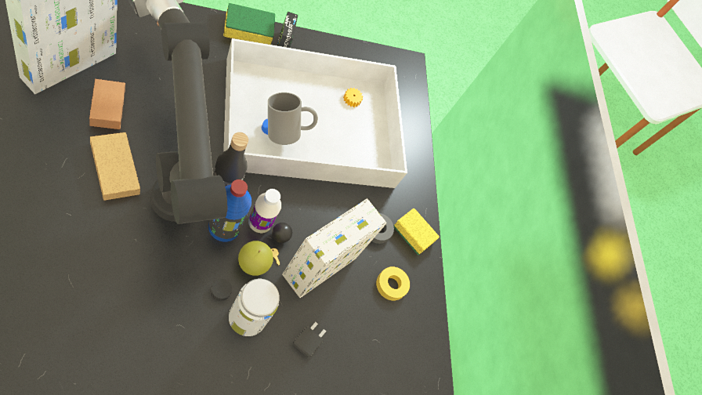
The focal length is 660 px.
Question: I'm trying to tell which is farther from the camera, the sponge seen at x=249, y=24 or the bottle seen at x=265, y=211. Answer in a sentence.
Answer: Looking at the sponge seen at x=249, y=24 and the bottle seen at x=265, y=211, the one further back is the sponge.

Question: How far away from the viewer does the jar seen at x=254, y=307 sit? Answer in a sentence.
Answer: The jar seen at x=254, y=307 lies at roughly 117 cm from the camera.

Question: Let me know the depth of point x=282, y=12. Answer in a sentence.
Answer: In this image, the depth of point x=282, y=12 is roughly 261 cm.

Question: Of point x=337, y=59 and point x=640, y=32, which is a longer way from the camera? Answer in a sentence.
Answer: Comparing point x=337, y=59 with point x=640, y=32, the object at greater depth is point x=640, y=32.

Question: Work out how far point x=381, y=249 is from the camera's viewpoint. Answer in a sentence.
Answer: Point x=381, y=249 appears at a camera distance of 146 cm.

